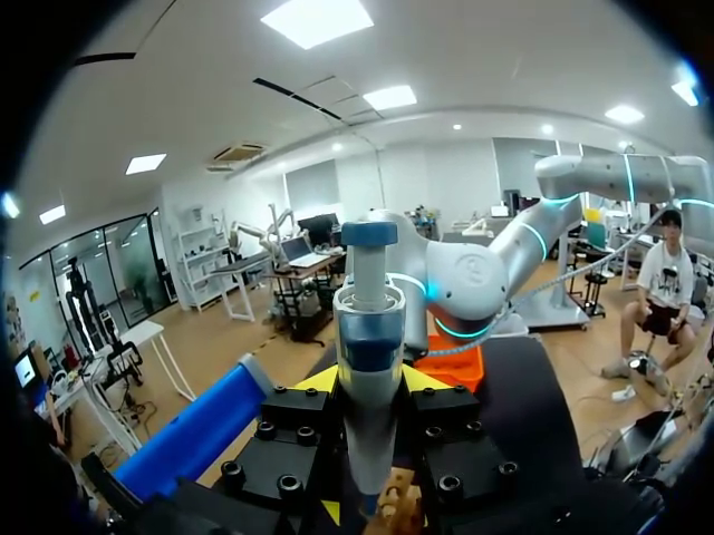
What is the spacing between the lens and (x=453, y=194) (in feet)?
15.106

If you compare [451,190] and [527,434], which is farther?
[451,190]

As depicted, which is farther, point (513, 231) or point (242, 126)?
point (242, 126)

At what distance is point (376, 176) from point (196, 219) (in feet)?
13.023

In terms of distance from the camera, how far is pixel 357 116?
298.7 centimetres

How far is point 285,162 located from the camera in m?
4.626

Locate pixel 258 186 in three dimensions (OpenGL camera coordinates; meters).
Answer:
(-2.805, 2.362, -5.302)

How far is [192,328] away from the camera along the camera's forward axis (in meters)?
2.889

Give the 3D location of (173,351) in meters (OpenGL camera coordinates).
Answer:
(-2.546, -0.961, -2.222)

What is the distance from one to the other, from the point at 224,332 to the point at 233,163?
334.3 cm

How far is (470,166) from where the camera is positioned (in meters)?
4.294

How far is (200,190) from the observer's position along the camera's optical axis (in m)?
3.838

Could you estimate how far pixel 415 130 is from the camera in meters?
3.742

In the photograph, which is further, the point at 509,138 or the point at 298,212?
the point at 298,212

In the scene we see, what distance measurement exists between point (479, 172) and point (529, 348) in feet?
15.861

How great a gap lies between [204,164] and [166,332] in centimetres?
303.0

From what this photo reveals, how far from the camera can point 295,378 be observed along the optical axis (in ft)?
5.722
